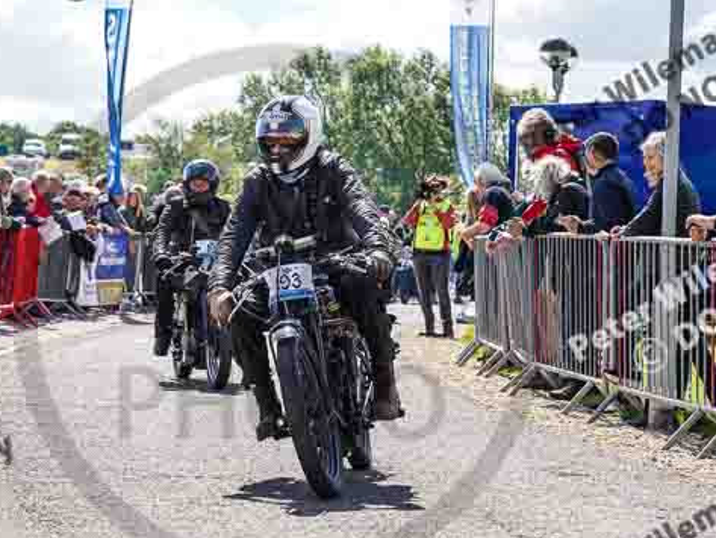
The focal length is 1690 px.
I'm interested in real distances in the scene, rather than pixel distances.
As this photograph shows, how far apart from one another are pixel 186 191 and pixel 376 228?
6.07 meters

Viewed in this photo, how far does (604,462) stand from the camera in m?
9.49

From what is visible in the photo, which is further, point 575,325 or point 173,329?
point 173,329

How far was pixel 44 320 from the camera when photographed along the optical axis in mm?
22229

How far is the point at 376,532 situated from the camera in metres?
6.95

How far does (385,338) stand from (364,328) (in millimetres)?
149

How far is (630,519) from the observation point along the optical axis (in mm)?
7467

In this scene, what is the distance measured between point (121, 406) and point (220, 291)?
3759mm

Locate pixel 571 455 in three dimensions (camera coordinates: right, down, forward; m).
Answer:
(1.23, 1.07, 9.78)

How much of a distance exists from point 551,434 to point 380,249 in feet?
9.20

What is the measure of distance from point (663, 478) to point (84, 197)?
16.9 metres

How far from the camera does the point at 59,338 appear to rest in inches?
748

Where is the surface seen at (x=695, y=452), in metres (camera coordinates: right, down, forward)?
(1.98, 1.08, 10.01)

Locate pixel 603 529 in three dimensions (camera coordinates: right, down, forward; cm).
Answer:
(103, 110, 715)

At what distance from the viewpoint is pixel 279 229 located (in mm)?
8880

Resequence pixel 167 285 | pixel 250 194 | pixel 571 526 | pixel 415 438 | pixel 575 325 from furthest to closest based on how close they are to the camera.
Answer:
pixel 167 285 > pixel 575 325 > pixel 415 438 > pixel 250 194 > pixel 571 526

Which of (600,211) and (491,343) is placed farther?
(491,343)

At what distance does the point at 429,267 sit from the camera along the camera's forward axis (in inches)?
840

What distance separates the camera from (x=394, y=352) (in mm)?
8808

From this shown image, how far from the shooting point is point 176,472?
8.75m

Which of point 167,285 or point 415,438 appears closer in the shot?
point 415,438

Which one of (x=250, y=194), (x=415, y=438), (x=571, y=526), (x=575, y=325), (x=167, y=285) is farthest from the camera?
(x=167, y=285)

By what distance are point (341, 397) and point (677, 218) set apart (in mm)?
3742
